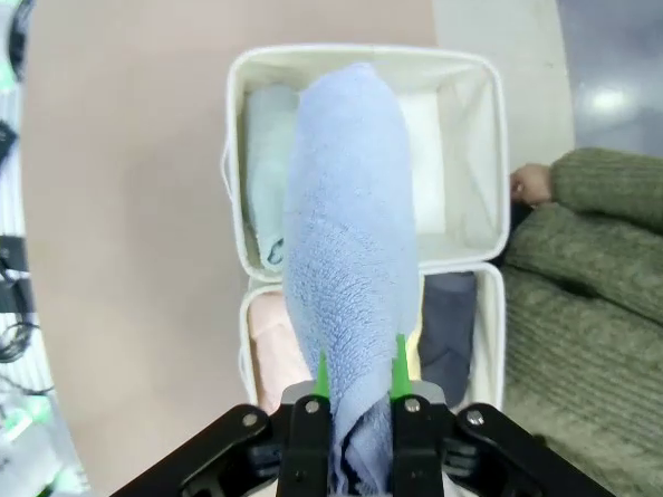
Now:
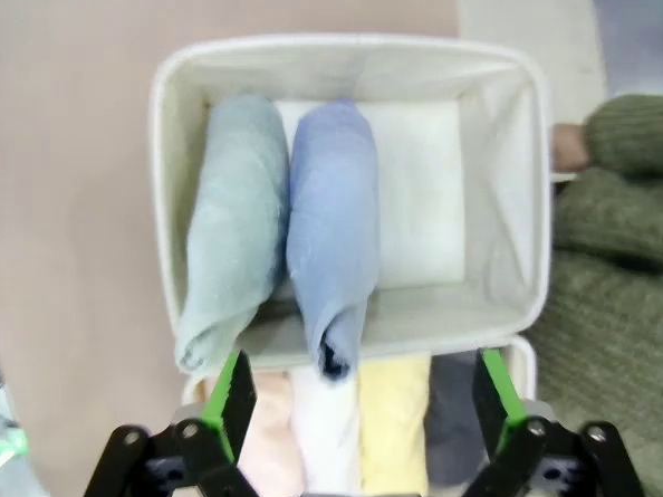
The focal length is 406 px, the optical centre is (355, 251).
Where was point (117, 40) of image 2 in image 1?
[161, 38]
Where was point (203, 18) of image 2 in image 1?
[235, 23]
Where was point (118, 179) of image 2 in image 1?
[165, 152]
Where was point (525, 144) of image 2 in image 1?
[488, 123]
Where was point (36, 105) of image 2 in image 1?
[84, 90]
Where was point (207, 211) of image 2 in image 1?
[265, 167]
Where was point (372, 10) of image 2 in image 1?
[369, 21]
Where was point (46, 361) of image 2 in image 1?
[88, 315]
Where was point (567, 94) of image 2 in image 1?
[530, 86]
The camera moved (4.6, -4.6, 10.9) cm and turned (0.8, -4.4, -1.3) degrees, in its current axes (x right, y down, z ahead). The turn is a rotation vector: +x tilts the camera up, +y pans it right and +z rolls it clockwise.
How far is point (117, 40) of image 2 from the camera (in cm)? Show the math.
In image 1: (161, 38)
Lens distortion: too large to triangulate
Depth: about 33.9 cm
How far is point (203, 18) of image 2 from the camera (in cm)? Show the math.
In image 1: (235, 23)
Lens distortion: too large to triangulate
Depth: about 35.1 cm
